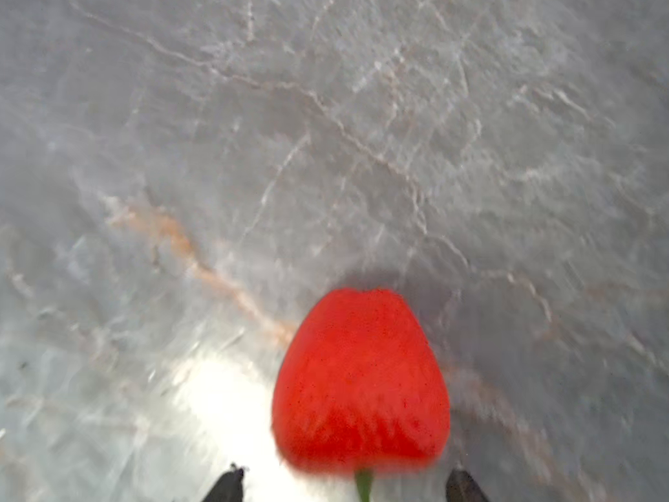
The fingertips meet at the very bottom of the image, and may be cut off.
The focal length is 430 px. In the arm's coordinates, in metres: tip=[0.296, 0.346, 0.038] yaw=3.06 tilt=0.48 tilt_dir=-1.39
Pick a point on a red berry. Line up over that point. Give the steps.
Red berry: pixel (360, 380)
Spot straight below the gripper: (350, 445)
Error right in the picture: about 0.006 m
Error up in the picture: about 0.026 m
Picture right, in the arm's axes = (cos(yaw), sin(yaw)) = (cos(3.06), sin(3.06)) = (-0.997, 0.082)
Picture up, in the arm's axes = (-sin(yaw), cos(yaw)) = (-0.082, -0.997)
Move = error right * picture right + error up * picture up = 0.006 * (-0.997, 0.082) + 0.026 * (-0.082, -0.997) = (-0.008, -0.025) m
New position = tip + move = (0.296, 0.346) + (-0.008, -0.025) = (0.288, 0.321) m
Distance to move = sqrt((-0.008)^2 + (-0.025)^2) = 0.026 m
Lined up to begin with (within 0.02 m)? 0.026 >= 0.02, so no
